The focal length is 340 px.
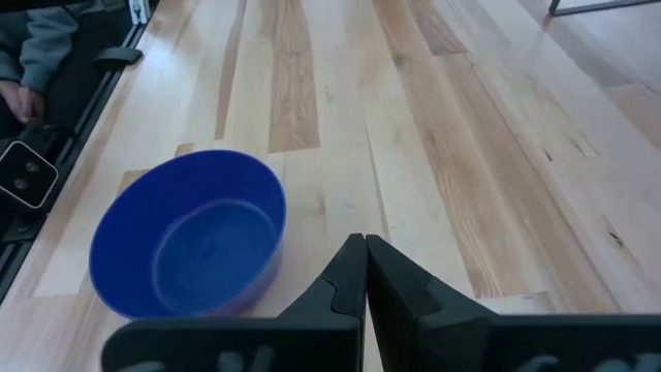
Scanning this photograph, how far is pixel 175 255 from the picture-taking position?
0.791ft

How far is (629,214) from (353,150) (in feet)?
0.663

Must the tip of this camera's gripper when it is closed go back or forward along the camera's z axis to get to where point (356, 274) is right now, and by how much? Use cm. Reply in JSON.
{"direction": "back", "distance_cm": 3.3}

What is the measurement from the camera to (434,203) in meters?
0.250

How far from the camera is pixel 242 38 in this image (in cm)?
43.0

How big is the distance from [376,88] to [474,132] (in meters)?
0.107

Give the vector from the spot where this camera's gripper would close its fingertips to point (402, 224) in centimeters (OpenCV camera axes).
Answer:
(4.0, 0.7, 13.2)

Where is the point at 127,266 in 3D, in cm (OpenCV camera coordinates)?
(-13.2, 5.0, 21.5)

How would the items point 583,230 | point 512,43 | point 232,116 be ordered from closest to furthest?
point 583,230 < point 232,116 < point 512,43

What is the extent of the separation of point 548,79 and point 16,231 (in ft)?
1.602

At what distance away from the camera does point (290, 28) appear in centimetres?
43.2

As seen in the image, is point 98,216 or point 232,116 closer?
point 98,216

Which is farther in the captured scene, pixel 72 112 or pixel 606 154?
pixel 72 112

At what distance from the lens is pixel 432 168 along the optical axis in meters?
0.270

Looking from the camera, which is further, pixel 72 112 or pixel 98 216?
pixel 72 112

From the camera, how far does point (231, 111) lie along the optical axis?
1.117 ft

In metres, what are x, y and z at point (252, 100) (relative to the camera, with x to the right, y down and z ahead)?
(-0.082, -0.091, 0.347)

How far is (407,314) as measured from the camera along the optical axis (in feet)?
0.207

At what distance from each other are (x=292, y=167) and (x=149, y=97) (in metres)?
0.206

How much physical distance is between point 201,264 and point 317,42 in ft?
0.964

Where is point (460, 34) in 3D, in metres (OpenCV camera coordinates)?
(0.148, -0.178, 0.385)

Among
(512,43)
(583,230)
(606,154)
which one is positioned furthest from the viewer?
(512,43)

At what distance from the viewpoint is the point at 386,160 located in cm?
28.0

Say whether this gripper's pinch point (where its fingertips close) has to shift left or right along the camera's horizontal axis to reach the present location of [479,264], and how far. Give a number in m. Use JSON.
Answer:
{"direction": "right", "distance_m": 0.086}

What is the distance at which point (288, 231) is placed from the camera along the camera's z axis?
24.7 centimetres

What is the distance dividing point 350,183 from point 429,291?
0.664 feet

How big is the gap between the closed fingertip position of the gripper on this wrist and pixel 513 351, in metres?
0.073
